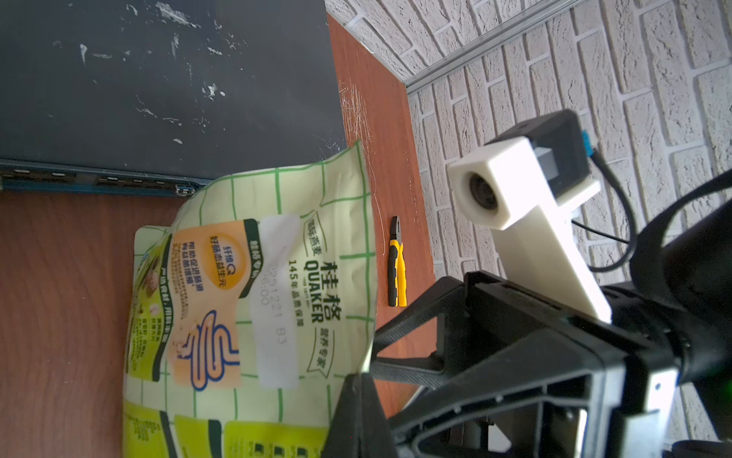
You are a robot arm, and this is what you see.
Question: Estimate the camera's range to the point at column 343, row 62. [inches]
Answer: 19.5 in

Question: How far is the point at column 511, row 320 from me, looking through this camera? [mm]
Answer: 130 mm

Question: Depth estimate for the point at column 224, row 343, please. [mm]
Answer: 122 mm

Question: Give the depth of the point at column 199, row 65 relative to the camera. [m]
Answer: 0.225 m

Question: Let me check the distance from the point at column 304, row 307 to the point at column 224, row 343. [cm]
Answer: 4.6 cm

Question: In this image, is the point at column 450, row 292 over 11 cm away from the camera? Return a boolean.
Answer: true

